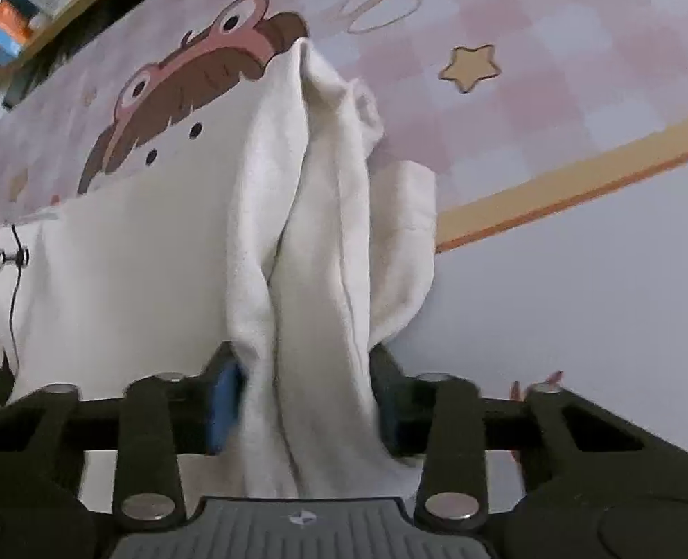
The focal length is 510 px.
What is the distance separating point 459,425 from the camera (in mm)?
80

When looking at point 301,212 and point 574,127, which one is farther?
point 574,127

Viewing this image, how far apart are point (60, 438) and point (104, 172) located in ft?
0.927

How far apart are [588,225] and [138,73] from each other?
1.063ft

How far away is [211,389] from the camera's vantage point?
95mm

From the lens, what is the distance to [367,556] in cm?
5.2

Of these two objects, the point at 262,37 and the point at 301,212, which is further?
the point at 262,37

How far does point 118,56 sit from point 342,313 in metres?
0.365

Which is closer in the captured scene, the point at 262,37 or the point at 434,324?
the point at 434,324

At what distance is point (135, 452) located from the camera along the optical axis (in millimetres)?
68

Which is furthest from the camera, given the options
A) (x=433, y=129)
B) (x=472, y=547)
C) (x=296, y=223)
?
(x=433, y=129)

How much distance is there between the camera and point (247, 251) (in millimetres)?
135

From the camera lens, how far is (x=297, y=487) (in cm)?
13.0

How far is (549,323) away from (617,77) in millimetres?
92

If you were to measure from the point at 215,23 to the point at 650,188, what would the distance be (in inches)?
11.17

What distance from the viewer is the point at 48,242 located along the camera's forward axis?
209mm

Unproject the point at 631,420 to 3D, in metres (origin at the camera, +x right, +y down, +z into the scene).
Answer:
(0.080, 0.040, 0.125)

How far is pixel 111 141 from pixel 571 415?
331 millimetres

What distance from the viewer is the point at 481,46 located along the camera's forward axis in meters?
0.193

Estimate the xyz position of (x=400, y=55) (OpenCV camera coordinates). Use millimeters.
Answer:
(26, -98, 214)

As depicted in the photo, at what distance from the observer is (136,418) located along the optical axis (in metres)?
0.078

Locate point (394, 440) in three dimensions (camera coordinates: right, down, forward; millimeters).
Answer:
(10, 30, 95)

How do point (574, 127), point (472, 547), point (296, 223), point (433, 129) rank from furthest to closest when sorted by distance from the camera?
point (433, 129)
point (574, 127)
point (296, 223)
point (472, 547)
